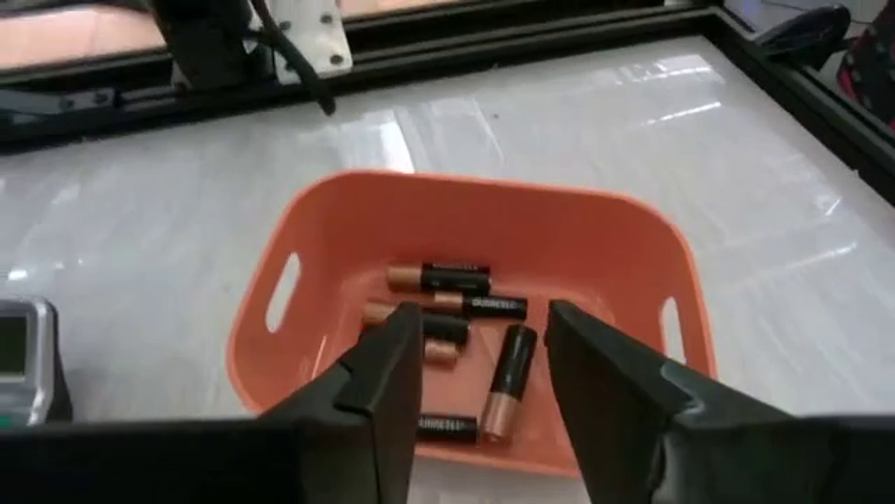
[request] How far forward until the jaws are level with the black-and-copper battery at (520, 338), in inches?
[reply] 3.0 in
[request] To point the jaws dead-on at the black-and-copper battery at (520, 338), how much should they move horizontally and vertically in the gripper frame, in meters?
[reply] 0.021 m right and 0.048 m down
